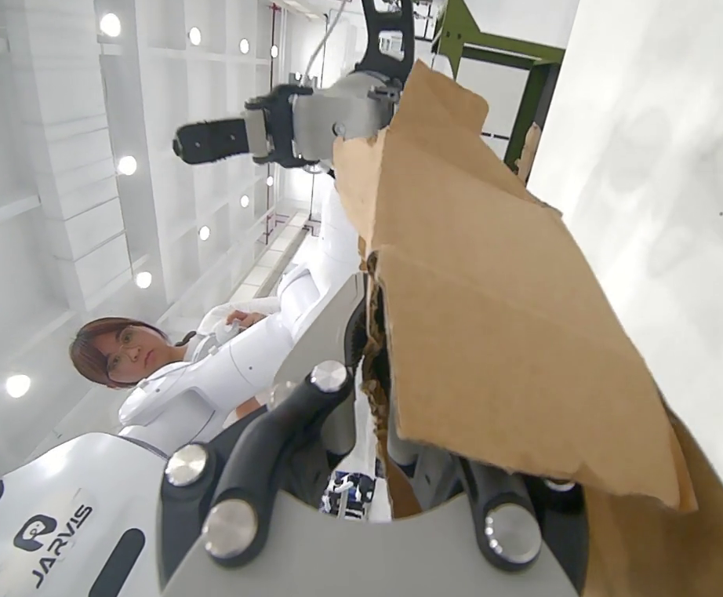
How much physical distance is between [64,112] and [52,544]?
4.734 m

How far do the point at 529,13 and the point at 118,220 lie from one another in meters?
4.705

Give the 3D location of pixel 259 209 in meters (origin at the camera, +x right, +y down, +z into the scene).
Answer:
(-1.949, -1.691, 7.142)

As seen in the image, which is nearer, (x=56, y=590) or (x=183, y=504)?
(x=183, y=504)

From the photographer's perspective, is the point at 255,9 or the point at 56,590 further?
the point at 255,9

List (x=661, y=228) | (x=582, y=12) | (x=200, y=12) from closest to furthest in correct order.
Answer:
(x=661, y=228)
(x=582, y=12)
(x=200, y=12)

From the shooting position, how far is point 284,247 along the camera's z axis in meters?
6.937

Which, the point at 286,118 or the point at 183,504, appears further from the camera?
the point at 286,118

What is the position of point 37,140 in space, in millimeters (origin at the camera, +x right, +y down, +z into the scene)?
(-3146, -1514, 3548)

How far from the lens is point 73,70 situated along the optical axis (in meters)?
3.591

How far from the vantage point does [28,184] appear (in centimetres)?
372.1

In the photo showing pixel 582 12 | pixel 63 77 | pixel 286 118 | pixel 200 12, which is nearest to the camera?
pixel 286 118

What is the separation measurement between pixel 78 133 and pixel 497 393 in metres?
5.087

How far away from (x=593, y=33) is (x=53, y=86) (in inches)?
187.85

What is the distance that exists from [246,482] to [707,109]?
37.9 centimetres

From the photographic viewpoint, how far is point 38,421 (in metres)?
4.065

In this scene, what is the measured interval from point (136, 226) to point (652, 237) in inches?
220.34

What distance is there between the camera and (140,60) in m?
4.103

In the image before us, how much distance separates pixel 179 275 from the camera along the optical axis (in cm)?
571.8

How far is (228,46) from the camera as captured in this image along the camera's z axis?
543.1 cm

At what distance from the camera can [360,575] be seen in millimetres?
55

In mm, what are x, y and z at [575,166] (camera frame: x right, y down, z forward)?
(269, -166, 436)

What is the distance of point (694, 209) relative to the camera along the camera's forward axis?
0.840 ft
